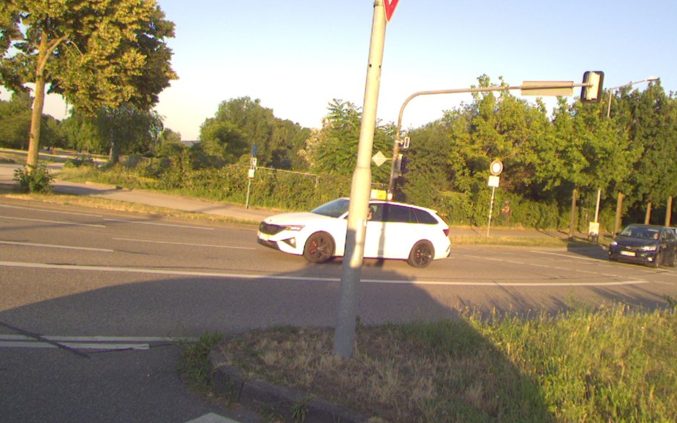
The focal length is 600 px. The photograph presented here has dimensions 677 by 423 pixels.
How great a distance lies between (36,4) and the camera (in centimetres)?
1891

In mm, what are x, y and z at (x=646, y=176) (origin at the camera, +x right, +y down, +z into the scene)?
(20513, -2219, 38578)

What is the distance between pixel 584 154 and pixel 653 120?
873 centimetres

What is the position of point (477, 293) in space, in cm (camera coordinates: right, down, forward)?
(251, 142, 1072)

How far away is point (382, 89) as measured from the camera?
4751 mm

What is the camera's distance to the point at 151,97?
2441cm

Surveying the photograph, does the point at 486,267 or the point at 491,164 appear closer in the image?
the point at 486,267

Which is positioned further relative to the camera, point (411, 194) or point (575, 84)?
point (411, 194)

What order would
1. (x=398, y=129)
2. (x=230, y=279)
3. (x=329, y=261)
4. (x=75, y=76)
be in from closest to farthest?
(x=230, y=279) < (x=329, y=261) < (x=75, y=76) < (x=398, y=129)

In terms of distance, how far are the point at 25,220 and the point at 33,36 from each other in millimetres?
9677

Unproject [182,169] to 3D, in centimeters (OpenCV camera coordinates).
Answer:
(-876, -231, 3464)

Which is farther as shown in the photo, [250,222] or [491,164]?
[491,164]

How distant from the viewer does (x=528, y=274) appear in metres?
15.2

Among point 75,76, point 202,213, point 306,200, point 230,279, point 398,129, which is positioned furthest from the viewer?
point 398,129

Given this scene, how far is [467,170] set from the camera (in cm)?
3384

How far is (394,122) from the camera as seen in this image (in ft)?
109

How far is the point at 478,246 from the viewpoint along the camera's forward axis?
2369 cm

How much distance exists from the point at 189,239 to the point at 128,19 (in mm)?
8349

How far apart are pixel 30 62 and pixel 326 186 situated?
14323 millimetres

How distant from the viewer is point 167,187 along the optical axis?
1302 inches

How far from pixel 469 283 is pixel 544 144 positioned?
22.2m

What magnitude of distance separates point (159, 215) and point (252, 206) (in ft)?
29.9

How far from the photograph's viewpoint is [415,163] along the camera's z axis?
32623 millimetres
